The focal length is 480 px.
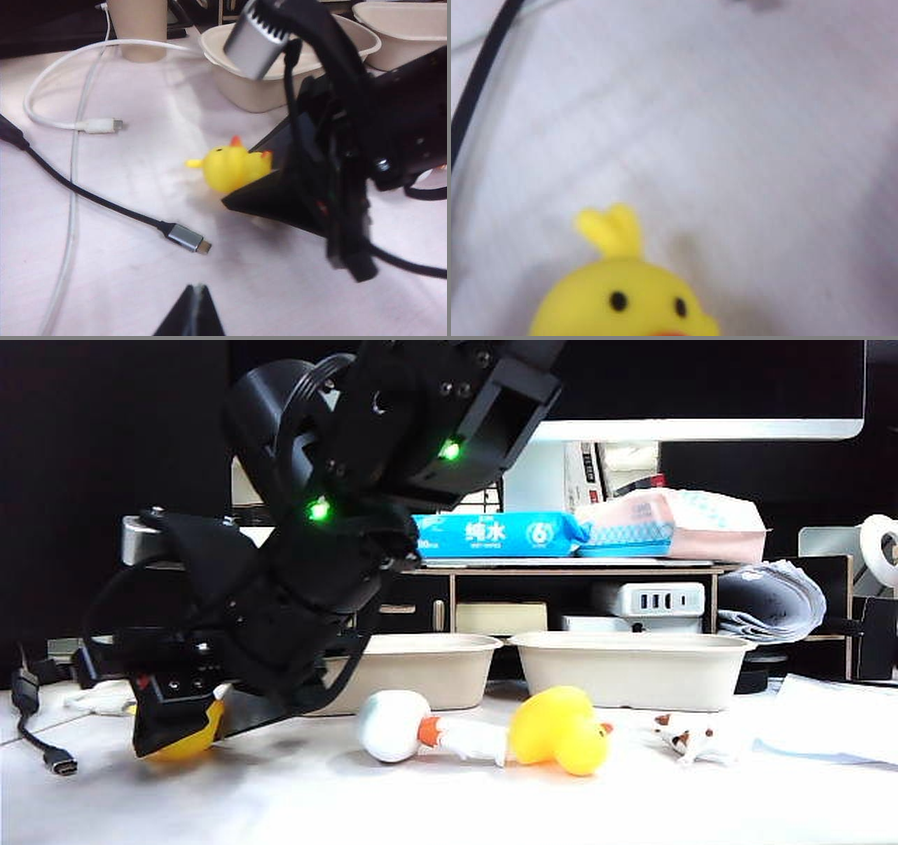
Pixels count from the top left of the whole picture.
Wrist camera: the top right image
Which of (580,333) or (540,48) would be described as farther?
(540,48)

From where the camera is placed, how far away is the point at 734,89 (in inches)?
5.44

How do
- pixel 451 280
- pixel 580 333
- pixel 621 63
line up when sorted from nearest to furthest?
pixel 580 333 → pixel 451 280 → pixel 621 63

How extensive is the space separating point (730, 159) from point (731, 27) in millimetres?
45

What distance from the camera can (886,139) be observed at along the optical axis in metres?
0.128

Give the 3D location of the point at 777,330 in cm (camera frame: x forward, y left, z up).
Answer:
(10.7, -2.3, -3.6)

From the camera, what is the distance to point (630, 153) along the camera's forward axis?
13.1 cm

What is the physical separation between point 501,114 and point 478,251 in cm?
4.1

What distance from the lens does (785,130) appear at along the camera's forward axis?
0.131 m

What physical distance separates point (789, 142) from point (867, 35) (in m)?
0.044

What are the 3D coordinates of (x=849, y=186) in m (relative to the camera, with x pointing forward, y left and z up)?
(0.122, -0.044, -0.005)

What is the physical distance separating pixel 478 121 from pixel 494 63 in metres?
0.021

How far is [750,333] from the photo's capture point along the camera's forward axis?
0.107m

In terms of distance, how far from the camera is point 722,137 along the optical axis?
131 millimetres

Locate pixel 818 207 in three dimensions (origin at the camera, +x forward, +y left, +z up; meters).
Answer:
(0.120, -0.036, -0.010)

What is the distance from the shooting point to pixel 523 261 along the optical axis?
11.8 cm

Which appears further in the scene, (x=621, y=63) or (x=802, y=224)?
(x=621, y=63)

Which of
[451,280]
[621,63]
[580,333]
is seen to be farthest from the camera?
[621,63]

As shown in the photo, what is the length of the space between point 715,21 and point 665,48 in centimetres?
1.8

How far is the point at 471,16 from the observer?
157mm

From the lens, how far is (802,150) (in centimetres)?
12.8

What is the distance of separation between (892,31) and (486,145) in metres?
0.121

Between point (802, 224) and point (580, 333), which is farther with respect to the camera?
point (802, 224)
